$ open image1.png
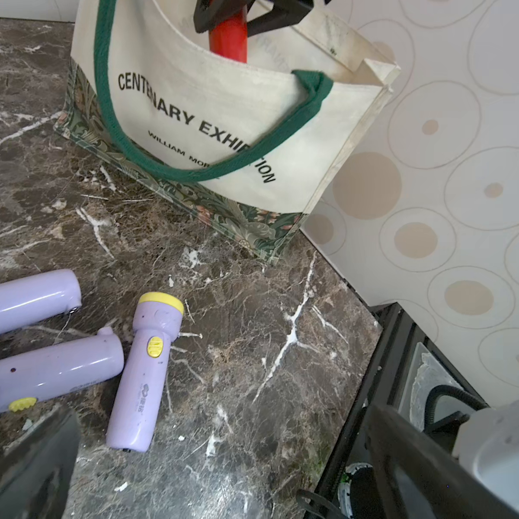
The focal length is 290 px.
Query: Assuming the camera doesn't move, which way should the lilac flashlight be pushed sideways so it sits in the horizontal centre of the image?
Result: right
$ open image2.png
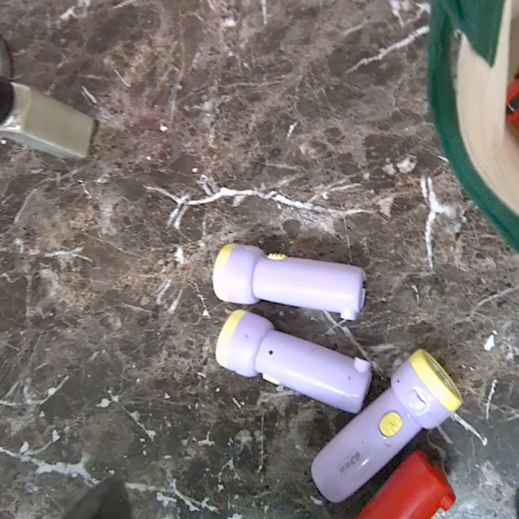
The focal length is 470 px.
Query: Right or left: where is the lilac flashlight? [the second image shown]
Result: right
